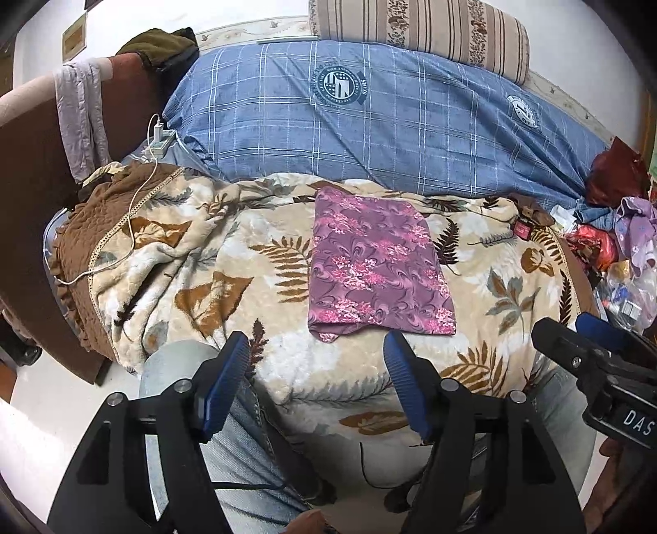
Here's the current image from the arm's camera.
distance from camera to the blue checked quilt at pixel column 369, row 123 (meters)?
It's about 0.576 meters away.
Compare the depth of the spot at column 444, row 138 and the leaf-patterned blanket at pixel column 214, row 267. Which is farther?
The more distant is the spot at column 444, row 138.
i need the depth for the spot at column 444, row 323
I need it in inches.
Its depth is about 13.5 inches.
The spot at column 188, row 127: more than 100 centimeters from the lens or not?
No.
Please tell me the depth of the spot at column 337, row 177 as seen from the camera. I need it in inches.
Maybe 25.3 inches.
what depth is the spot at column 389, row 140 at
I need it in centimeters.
About 58.7 centimeters.
